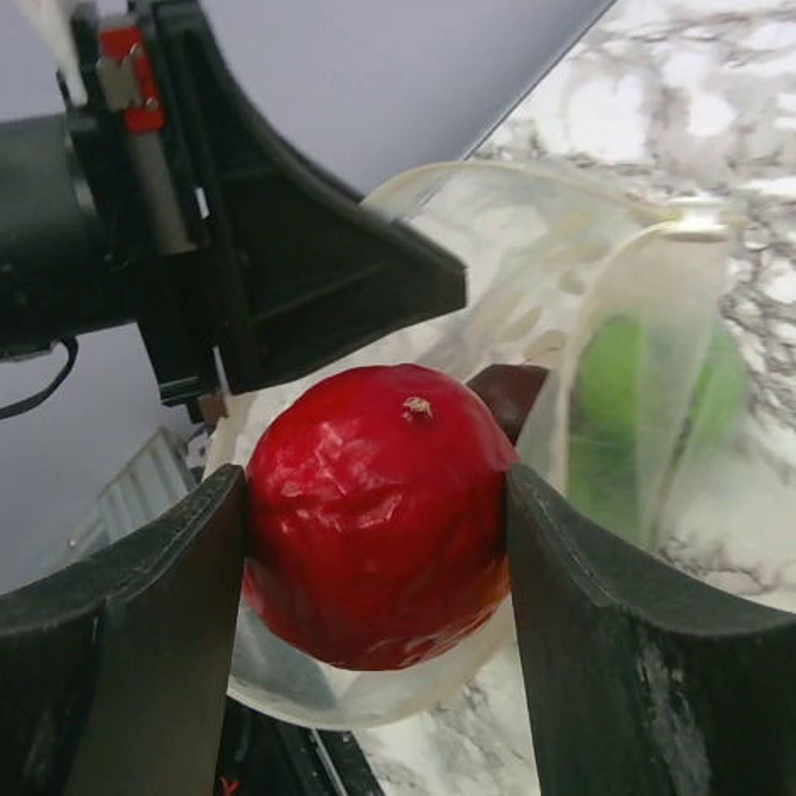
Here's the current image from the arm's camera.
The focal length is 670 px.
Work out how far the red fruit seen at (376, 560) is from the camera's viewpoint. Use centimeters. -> 12.2 centimeters
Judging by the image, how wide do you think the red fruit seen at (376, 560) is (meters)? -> 0.050 meters
